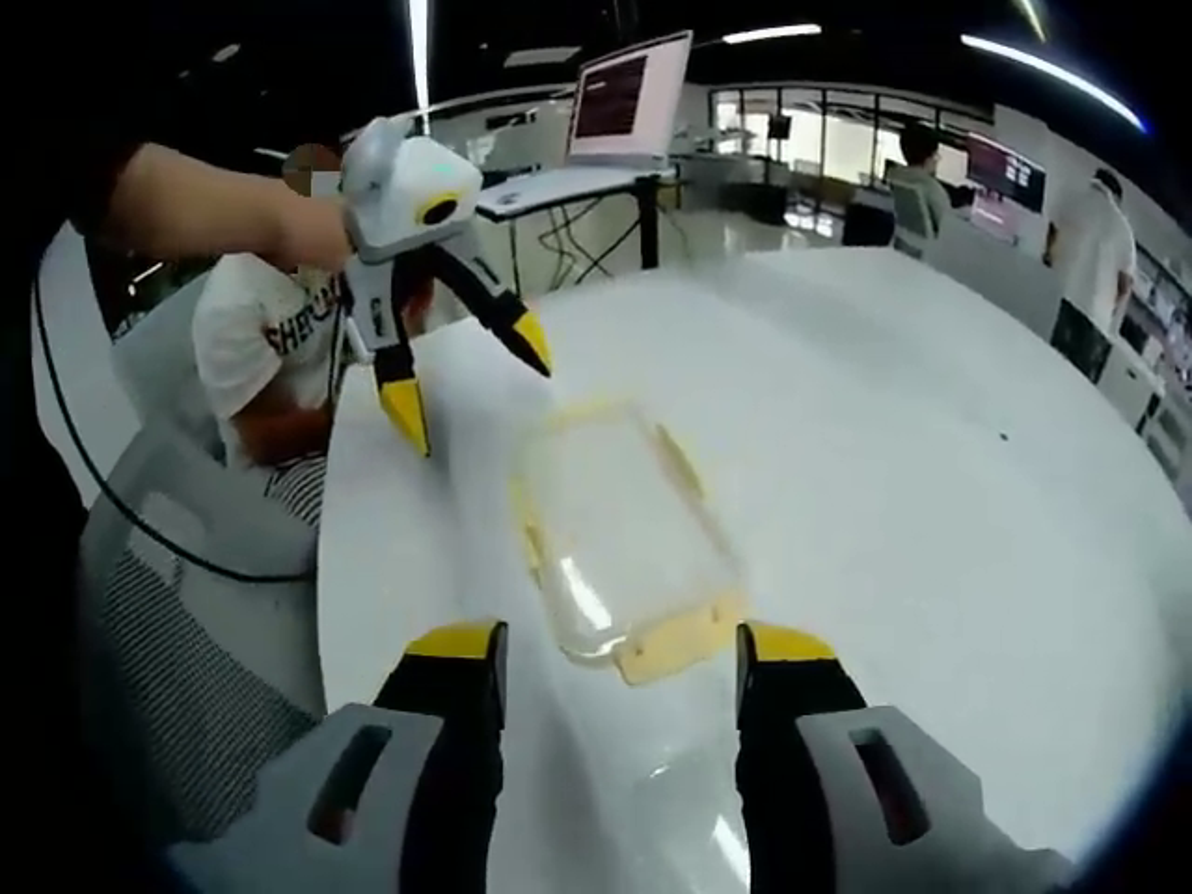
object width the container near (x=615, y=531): 11.3 cm.
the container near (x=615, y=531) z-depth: 23.1 cm.
